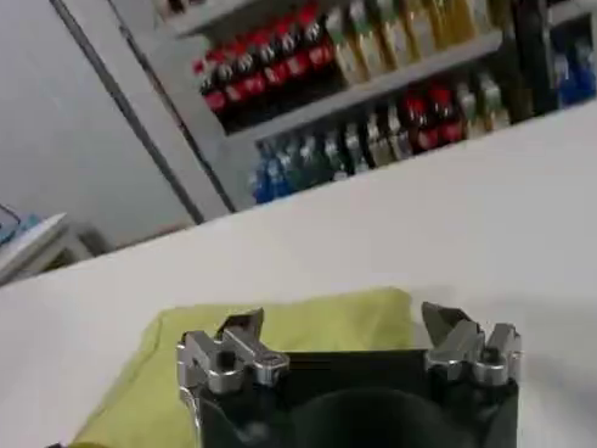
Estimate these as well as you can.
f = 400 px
Distance between the shirt at (296,319) and point (471,98) please
(A) 0.95 meters (B) 0.60 meters (C) 1.52 meters
(A)
From where this photo was taken, how far away is the shirt at (296,319)?
(A) 0.71 meters (B) 0.37 meters (C) 1.37 meters
(B)
Need depth of point (404,108) from the camera.
(A) 0.34 meters (B) 1.17 meters (C) 0.63 meters
(B)
what depth is point (471,98) at
(A) 1.82 meters (B) 0.62 meters (C) 0.36 meters (D) 1.06 meters
(D)
Guess how far point (144,162) is from the lens.
(A) 2.15 meters (B) 20.49 meters (C) 4.56 meters (D) 9.66 meters
(A)
Camera distance of point (62,26)?
(A) 1.32 meters (B) 0.92 meters (C) 1.89 meters (D) 0.64 meters
(C)
